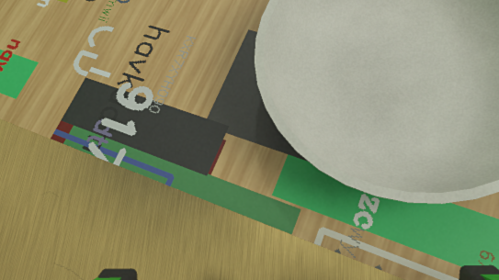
how far past the point at [327, 170] is the point at [372, 85], depth-wise 30 millimeters.
How distant is the bowl at [407, 82] from the point at [372, 85]? 12 millimeters.
Quick one: depth of the bowl at [407, 82]? 148 millimeters.
What distance is the point at [376, 70] from the camera at? 152 millimeters.
At what distance from the camera does the point at [315, 126] appear? 142 millimeters.
